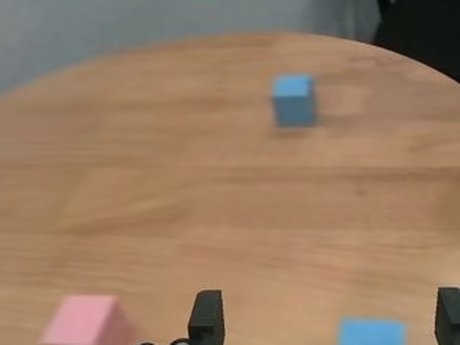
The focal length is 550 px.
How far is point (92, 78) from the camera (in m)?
0.573
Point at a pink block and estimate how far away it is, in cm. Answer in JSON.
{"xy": [87, 335], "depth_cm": 26.9}
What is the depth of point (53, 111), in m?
0.531
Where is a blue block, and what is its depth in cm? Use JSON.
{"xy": [291, 90], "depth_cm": 42.7}
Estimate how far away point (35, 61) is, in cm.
64.4
